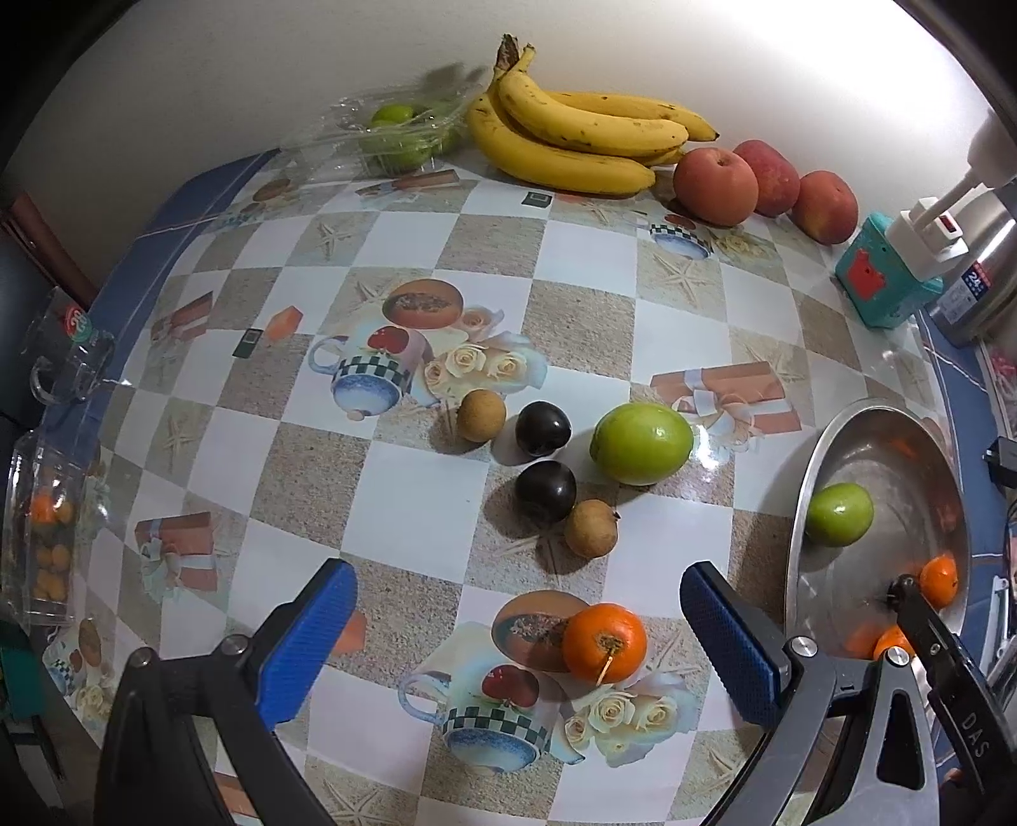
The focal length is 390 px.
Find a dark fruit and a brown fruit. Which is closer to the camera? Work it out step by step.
Dark fruit: pixel (541, 426), depth ≈ 18.4 cm
Brown fruit: pixel (591, 526), depth ≈ 16.3 cm
Compare the depths: 16.3 < 18.4
Answer: brown fruit
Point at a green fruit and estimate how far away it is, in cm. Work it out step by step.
Position in the image: (641, 443)
Edges: (627, 483), (656, 403)
Span in the image = sqrt((656 - 627)^2 + (483 - 403)^2) = 85 px
Actual span ≈ 3.9 cm
Depth = focal length * actual span / span in the image = 390 * 3.9 / 85 = 17.9 cm
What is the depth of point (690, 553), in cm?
18.0
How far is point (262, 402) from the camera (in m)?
0.212
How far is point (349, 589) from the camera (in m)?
0.101
